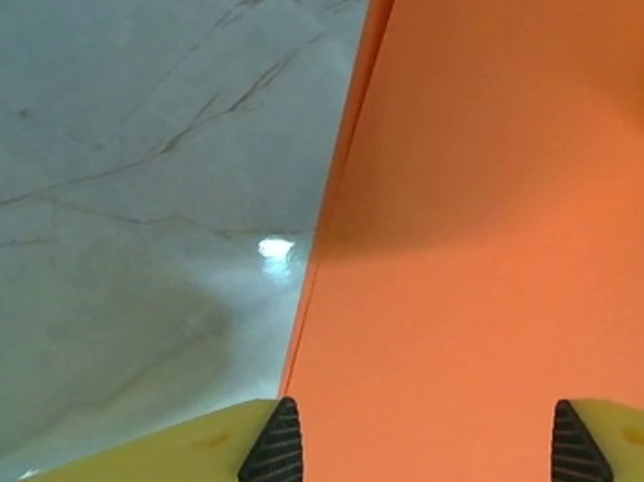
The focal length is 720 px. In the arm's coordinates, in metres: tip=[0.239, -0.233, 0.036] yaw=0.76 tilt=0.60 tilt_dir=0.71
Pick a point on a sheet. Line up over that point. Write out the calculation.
Sheet: at (577, 87)
Going straight down, the gripper lands at: (345, 345)
Offset right in the image: about 0.041 m
Offset up in the image: about 0.033 m
Image right, in the arm's axes = (cos(yaw), sin(yaw)) = (cos(0.76), sin(0.76)) = (0.725, 0.689)
Image up, in the arm's axes = (-sin(yaw), cos(yaw)) = (-0.689, 0.725)
Move = offset right * image right + offset up * image up = 0.041 * (0.725, 0.689) + 0.033 * (-0.689, 0.725) = (0.007, 0.052) m
Target = tip + move = (0.239, -0.233) + (0.007, 0.052) = (0.246, -0.181) m
Length of the move = sqrt(0.007^2 + 0.052^2) = 0.052 m
Lined up already (within 0.02 m)? 0.052 >= 0.02, so no
